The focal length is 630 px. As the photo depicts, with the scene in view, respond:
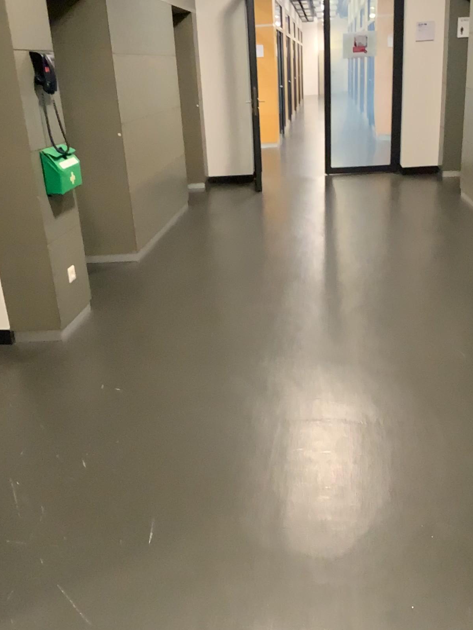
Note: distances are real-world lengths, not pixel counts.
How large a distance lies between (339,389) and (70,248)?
1891 millimetres

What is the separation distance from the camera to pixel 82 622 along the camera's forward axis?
1.78 meters

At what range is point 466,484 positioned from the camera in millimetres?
2233

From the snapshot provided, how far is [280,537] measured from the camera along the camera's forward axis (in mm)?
2046

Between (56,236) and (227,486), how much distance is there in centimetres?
199

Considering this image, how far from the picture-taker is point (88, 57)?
4.58 metres

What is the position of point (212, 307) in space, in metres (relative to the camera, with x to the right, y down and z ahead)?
(-0.15, -0.05, 4.00)

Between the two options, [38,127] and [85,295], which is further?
[85,295]

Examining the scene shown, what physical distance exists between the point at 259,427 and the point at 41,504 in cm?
91

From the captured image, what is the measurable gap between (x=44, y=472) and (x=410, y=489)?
1.37 meters

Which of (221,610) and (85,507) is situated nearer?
(221,610)

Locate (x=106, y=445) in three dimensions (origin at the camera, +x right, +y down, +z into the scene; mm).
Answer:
(-536, 539, 2600)

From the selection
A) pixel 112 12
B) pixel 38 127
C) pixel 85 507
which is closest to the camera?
pixel 85 507

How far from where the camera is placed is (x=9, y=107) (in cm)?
319

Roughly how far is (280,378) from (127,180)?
8.19 feet

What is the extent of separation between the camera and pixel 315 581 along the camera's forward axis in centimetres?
186

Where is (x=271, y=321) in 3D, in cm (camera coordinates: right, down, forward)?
(21, 4, 371)

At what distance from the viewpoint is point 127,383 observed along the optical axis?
3.09 meters

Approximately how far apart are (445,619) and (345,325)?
203cm

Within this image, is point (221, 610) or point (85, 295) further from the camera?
point (85, 295)

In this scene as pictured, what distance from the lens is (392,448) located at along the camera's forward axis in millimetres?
2459

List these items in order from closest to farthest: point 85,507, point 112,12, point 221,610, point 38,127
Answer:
point 221,610, point 85,507, point 38,127, point 112,12

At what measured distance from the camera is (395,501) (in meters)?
2.17
